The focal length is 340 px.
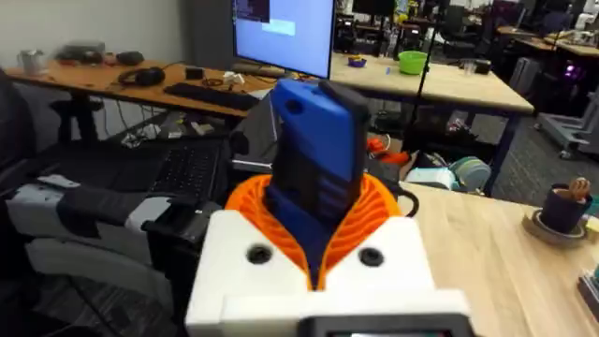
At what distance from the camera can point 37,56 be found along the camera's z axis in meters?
1.74

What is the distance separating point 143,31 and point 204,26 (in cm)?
53.5

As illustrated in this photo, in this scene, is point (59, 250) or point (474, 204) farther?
point (474, 204)

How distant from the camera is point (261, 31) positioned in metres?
1.72

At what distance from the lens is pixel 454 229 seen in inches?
29.65

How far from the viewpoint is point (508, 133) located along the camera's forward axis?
7.556ft

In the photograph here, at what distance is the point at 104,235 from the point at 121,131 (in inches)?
112.07

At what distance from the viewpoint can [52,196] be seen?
399mm

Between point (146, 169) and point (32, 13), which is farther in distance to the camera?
point (32, 13)

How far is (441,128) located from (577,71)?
11.081 feet

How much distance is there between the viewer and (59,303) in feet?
5.17

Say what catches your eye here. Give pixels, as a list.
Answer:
- screwdriver (318,168)

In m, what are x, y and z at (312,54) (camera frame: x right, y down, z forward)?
(0.039, -0.494, 1.550)

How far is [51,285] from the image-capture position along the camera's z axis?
1659 mm

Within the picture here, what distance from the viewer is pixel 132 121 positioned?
3008 mm

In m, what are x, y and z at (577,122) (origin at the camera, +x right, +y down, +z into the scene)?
(3.384, -0.514, 4.218)

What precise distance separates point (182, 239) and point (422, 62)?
260.7 centimetres

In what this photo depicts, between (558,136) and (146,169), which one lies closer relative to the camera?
(146,169)
